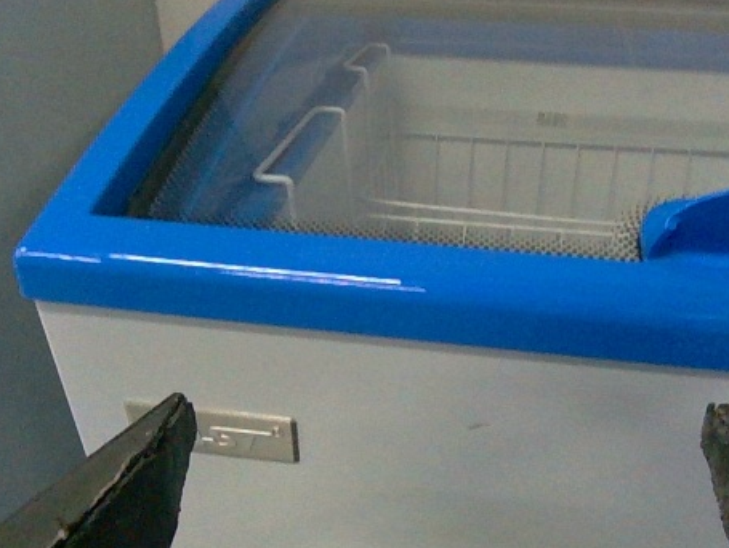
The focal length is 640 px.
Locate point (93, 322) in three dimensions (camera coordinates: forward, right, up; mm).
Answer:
(246, -103, -19)

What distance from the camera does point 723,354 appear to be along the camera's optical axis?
202 millimetres

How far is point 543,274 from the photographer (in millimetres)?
211

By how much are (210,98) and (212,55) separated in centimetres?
3.3

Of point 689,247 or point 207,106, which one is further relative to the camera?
point 207,106

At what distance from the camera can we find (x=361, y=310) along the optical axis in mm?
218

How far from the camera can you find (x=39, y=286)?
0.238 m

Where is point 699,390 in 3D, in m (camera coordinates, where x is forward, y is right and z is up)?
(0.214, 0.116, -0.040)

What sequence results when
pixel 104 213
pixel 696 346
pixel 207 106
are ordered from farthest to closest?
1. pixel 207 106
2. pixel 104 213
3. pixel 696 346

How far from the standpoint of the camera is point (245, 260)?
0.222 meters

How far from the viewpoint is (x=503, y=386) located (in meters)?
0.227

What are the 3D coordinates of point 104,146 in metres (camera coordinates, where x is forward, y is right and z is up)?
(0.274, -0.109, 0.054)

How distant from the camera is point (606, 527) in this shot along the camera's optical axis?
0.253 meters

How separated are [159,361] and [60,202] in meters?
0.072

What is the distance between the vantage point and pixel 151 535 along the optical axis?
8.6 cm

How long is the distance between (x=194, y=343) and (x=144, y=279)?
0.102 ft

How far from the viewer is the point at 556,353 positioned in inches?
8.39

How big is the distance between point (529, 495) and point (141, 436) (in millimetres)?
202

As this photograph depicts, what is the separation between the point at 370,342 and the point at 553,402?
69mm

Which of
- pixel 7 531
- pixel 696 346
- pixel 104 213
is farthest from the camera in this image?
pixel 104 213

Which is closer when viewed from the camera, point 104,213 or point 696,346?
point 696,346

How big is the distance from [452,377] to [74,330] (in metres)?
0.146
